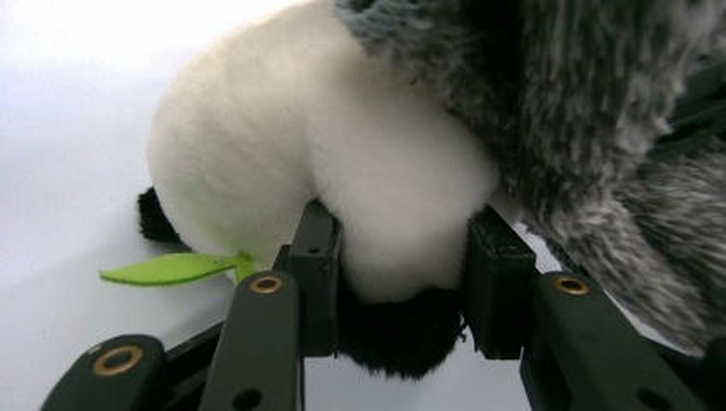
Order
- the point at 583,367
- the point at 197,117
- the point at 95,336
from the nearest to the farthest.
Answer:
the point at 583,367 < the point at 197,117 < the point at 95,336

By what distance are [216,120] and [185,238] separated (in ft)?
0.152

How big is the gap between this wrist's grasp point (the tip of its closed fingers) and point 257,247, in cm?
4.3

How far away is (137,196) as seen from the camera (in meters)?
0.161

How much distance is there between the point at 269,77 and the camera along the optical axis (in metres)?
0.104

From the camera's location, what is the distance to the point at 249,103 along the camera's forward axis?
0.105 meters

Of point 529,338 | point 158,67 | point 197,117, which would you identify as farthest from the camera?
point 158,67

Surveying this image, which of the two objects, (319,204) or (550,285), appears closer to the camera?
(550,285)

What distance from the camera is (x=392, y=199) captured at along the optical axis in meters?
0.085

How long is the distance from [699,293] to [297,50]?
0.118 meters

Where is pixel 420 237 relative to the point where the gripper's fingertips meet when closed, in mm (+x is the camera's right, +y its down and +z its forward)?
(4, 0, -27)

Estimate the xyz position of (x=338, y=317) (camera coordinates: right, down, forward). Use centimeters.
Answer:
(-0.6, 2.5, 8.3)

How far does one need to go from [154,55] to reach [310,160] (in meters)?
0.169

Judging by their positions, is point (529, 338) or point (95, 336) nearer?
point (529, 338)

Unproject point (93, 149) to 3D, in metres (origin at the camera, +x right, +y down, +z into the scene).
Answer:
(-0.119, -0.025, 0.163)

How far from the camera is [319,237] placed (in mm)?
80

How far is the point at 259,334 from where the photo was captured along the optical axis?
5.7cm

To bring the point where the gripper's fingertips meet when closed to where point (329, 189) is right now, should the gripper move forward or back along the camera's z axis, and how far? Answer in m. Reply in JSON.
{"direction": "back", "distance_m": 0.025}

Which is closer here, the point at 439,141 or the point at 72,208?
the point at 439,141

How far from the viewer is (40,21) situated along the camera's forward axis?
0.597 ft

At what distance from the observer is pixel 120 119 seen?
176 millimetres

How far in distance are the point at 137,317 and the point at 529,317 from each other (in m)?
0.137

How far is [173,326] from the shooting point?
0.143m

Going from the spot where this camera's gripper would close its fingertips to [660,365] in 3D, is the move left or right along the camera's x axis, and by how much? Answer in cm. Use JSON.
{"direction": "right", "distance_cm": 3.2}

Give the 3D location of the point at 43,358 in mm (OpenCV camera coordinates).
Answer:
(-105, 50, 122)

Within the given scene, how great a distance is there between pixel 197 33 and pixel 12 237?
15.1 cm
